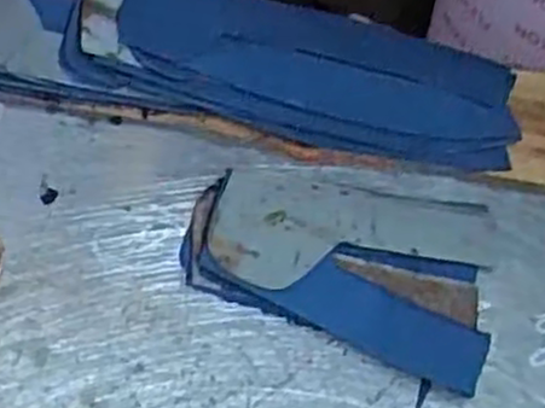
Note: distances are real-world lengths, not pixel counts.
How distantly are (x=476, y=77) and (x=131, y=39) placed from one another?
0.623ft

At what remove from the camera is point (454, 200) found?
0.477m

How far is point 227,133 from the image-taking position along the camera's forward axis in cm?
49.4

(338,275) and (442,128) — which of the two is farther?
(442,128)

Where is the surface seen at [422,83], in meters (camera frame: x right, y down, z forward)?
(0.081, -0.065, 0.505)

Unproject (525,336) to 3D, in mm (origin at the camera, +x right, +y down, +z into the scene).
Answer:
(119, 62, 444)

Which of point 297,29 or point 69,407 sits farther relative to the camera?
point 297,29

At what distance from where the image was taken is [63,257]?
0.441 metres

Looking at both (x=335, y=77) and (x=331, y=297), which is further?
(x=335, y=77)

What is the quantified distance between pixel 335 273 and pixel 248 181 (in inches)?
2.49

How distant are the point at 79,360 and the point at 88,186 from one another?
95 millimetres

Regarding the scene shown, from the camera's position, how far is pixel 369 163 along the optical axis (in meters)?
0.489

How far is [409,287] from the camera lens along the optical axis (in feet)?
1.469

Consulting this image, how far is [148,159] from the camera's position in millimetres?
480

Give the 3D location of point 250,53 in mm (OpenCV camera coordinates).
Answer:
(-12, -80, 488)

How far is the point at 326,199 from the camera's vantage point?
456 mm

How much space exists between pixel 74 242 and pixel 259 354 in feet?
0.351

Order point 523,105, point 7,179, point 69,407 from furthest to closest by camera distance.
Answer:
point 523,105 → point 7,179 → point 69,407

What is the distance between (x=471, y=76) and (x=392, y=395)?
189 millimetres

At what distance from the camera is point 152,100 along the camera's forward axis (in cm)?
49.6

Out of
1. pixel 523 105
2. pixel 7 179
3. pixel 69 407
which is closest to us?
pixel 69 407

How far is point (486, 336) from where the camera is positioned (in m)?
0.435

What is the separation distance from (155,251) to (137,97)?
0.094 metres
